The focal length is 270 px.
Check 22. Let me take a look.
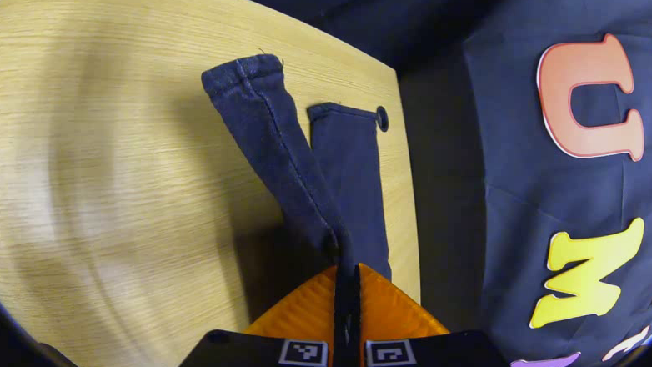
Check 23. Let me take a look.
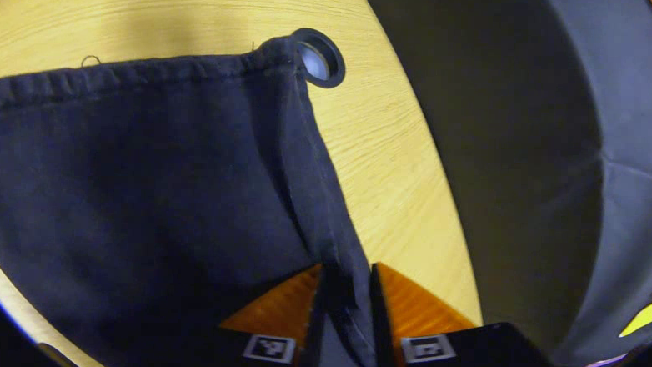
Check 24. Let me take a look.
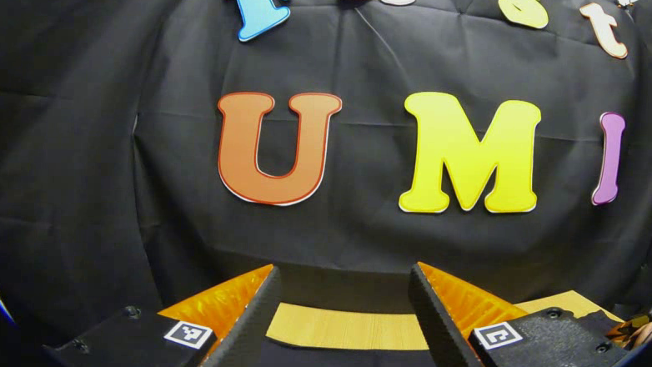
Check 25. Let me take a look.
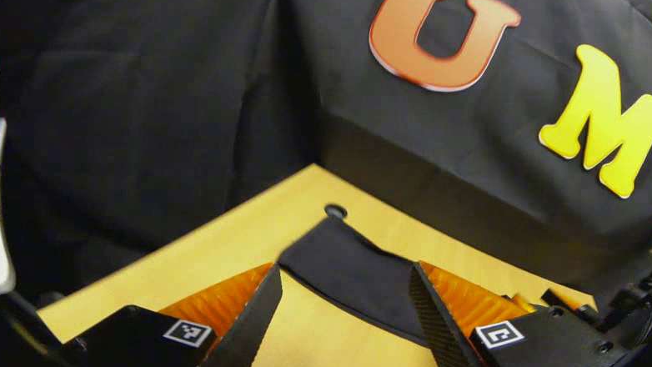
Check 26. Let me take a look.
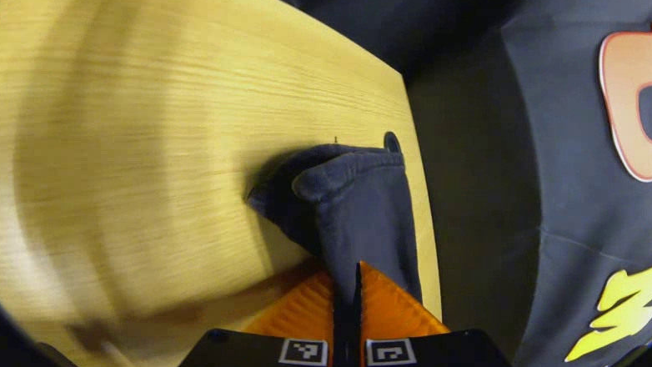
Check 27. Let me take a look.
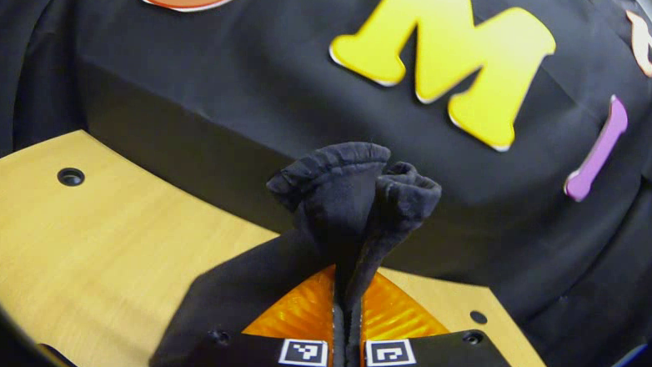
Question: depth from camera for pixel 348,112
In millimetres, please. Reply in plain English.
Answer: 360 mm from the camera.

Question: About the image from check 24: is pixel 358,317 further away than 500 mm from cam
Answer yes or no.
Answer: yes

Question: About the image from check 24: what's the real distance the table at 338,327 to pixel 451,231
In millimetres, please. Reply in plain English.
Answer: Around 386 mm.

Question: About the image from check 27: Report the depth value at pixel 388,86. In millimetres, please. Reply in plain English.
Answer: 345 mm.

